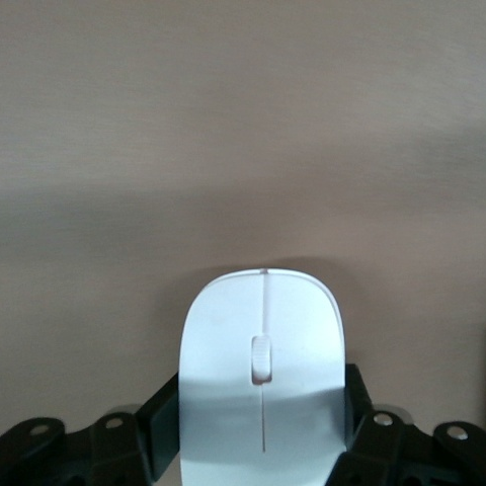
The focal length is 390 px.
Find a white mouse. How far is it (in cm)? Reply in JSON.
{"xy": [263, 353], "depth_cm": 13.0}
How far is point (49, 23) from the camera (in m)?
0.14
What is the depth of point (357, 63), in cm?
14.4
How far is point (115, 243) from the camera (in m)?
0.16
